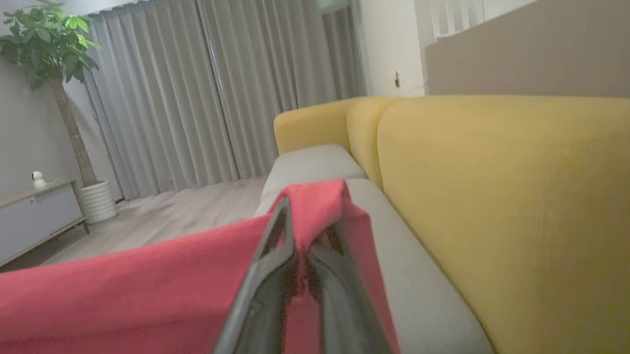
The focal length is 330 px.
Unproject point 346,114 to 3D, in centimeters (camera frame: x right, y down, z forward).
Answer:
(25.5, -50.4, 271.3)

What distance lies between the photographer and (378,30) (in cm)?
244.0

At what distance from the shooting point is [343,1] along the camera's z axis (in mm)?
2916

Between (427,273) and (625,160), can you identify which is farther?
(427,273)

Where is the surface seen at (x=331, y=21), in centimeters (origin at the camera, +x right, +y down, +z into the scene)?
(16.4, -161.3, 344.2)

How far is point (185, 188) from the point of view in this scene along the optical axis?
12.589 ft

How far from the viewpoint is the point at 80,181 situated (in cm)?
307.4

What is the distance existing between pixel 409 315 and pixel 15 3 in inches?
156.50

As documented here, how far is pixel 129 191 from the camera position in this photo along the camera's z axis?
3.83 meters

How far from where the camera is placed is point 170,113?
11.914ft

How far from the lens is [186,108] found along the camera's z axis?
362.2cm

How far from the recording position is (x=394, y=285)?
68.5 cm

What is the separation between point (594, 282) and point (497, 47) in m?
0.79

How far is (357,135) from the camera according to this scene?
200.0 centimetres

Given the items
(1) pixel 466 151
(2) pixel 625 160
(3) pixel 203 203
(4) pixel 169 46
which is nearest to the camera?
(2) pixel 625 160

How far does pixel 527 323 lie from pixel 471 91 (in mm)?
956

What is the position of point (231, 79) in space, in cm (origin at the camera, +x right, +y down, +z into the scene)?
(-90.1, -106.1, 355.9)

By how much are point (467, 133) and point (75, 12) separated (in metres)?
4.29

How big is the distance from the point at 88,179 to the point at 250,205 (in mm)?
1742

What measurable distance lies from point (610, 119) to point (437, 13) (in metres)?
1.36

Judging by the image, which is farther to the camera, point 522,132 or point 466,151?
point 466,151

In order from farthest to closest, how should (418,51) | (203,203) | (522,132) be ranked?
(203,203)
(418,51)
(522,132)

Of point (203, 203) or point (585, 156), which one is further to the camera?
point (203, 203)
